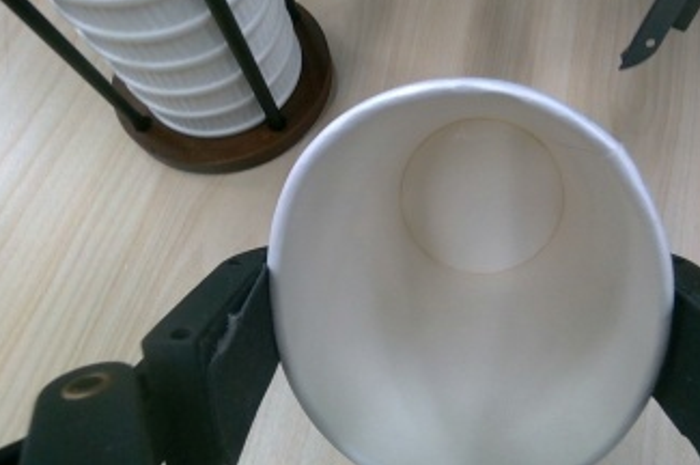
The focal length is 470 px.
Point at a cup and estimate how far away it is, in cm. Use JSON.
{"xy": [470, 259], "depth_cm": 15.5}
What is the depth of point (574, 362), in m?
0.099
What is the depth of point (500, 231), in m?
0.148
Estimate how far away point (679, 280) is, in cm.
8.2
